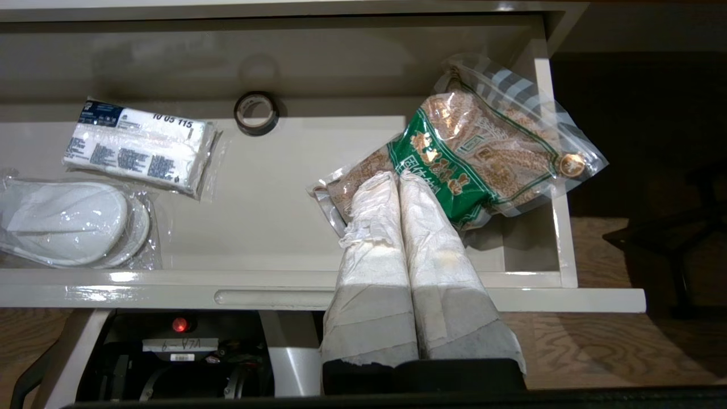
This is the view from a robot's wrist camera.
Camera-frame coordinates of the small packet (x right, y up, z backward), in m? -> (-0.298, 0.086, -0.488)
